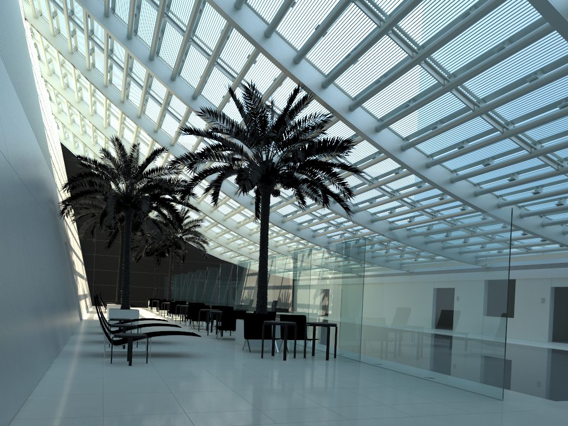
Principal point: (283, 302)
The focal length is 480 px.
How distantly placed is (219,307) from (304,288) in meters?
6.71

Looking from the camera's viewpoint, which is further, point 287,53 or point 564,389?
point 287,53

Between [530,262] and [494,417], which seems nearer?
[494,417]

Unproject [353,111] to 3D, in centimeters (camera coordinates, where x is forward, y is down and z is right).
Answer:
(1327, -526, 190)

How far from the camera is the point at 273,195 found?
13.6m

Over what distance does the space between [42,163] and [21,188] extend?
7.15 meters

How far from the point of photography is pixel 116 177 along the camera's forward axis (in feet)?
56.8

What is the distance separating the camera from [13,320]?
218 inches

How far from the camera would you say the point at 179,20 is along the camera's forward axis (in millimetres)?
14655

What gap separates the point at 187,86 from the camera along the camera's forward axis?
17.7 meters

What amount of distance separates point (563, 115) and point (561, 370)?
5.45m

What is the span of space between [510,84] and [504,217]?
5.33 metres

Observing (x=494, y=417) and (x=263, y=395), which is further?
(x=263, y=395)

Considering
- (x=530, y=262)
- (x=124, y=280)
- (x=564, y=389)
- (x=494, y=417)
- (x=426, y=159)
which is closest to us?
(x=494, y=417)

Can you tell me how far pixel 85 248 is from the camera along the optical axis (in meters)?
39.5

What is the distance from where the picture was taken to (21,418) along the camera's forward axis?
4.63m

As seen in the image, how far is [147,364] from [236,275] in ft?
39.2

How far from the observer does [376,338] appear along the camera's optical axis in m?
9.71

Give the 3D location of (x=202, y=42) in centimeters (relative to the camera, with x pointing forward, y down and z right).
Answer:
(1495, -806, -253)

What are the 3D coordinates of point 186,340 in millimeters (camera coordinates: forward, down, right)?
(13387, 1033, -2695)

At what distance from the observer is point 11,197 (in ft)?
23.7

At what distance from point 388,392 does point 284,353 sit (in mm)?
3396

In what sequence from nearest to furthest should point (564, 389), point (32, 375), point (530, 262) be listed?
1. point (32, 375)
2. point (564, 389)
3. point (530, 262)
